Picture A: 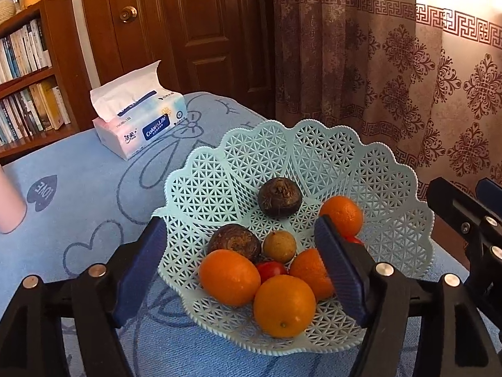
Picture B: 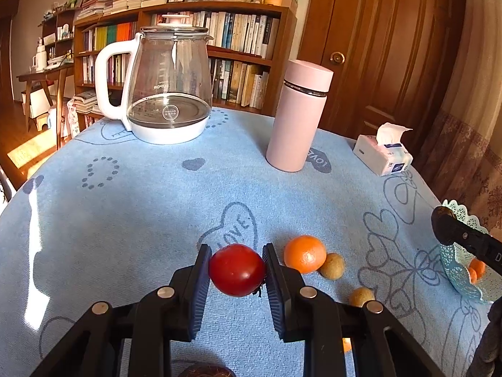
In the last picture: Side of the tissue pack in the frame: right.
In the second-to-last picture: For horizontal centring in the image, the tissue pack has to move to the right.
